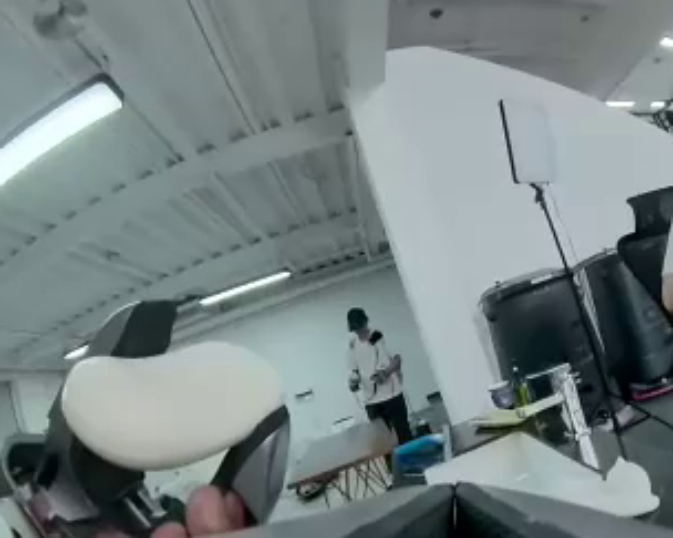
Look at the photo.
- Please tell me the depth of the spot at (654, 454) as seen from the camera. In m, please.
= 0.34
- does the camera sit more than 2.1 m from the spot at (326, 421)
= Yes.
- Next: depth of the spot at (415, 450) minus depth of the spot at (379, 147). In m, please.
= -0.86
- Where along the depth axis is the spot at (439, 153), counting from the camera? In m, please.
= 2.81
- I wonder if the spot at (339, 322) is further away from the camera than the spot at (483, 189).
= Yes.
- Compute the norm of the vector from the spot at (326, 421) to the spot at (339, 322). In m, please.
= 1.48
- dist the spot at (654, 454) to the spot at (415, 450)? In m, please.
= 0.75
